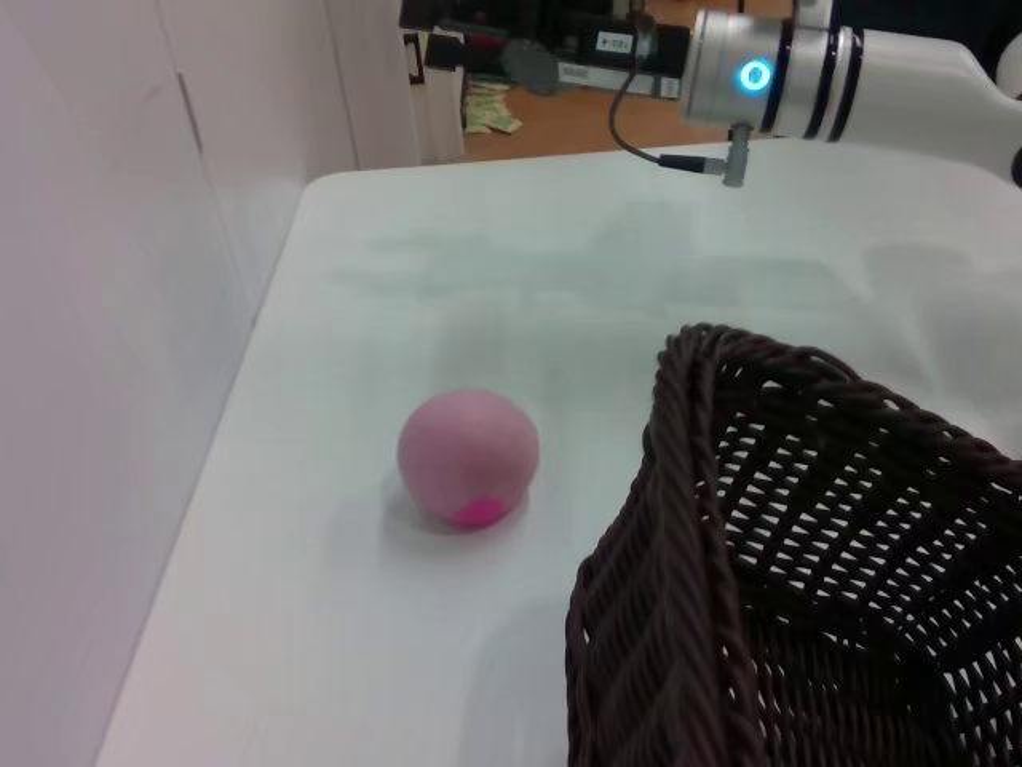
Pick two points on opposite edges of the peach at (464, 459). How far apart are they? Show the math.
Real size: about 6.4 cm
Opposite edges: (436, 517), (497, 395)
Size in pixels = sqrt((497 - 436)^2 + (517 - 395)^2) = 136 px
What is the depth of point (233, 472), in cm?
49.6
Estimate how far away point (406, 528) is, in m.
0.457
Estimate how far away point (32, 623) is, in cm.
33.3
